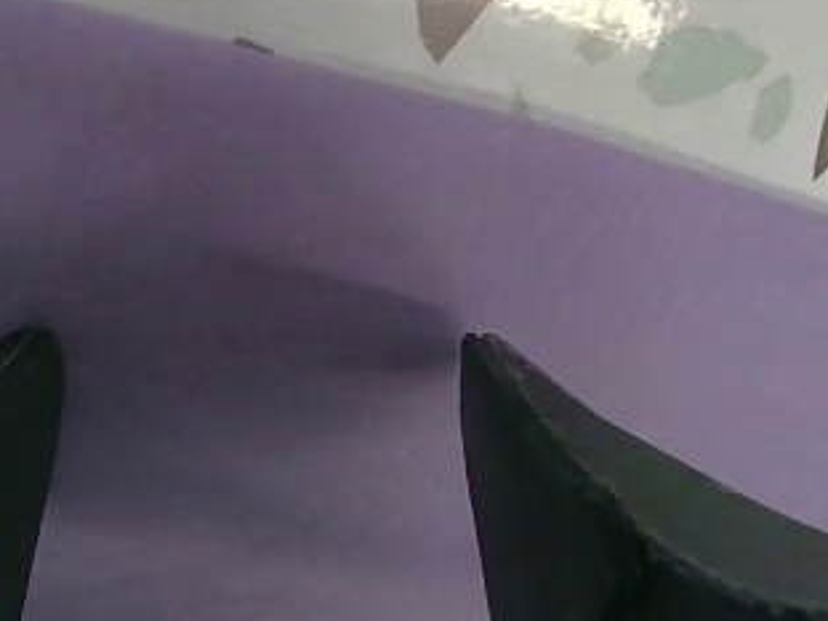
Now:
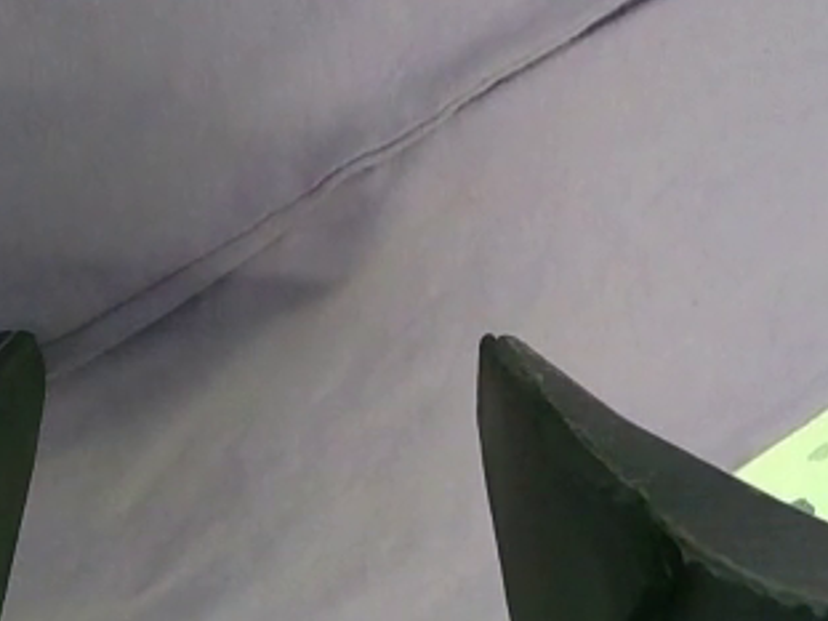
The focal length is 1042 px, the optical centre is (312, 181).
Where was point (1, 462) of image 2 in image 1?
on the gripper
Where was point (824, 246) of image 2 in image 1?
out of view
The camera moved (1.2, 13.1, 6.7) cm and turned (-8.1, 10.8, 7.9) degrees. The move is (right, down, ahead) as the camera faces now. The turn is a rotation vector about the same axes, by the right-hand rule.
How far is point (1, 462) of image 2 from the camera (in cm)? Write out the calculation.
In image 1: it moves with the camera, so can't triangulate
Depth ≈ 12.7 cm
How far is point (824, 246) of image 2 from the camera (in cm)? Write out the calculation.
In image 1: out of view, so can't triangulate
Depth ≈ 23.3 cm
